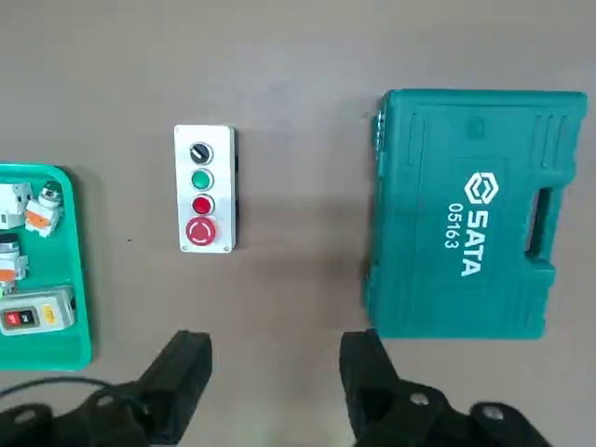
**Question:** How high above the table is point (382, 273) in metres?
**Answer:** 0.072

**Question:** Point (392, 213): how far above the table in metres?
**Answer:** 0.072

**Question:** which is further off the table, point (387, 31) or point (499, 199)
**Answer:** point (499, 199)

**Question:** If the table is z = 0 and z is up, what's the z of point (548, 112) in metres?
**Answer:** 0.073

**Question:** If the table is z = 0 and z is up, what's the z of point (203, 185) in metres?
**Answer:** 0.074

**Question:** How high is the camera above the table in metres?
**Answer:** 0.536

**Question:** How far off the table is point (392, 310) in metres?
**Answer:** 0.074

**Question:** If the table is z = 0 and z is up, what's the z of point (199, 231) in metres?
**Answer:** 0.081

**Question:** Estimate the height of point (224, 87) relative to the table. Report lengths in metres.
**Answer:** 0.000

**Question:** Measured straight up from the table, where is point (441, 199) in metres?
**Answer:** 0.073

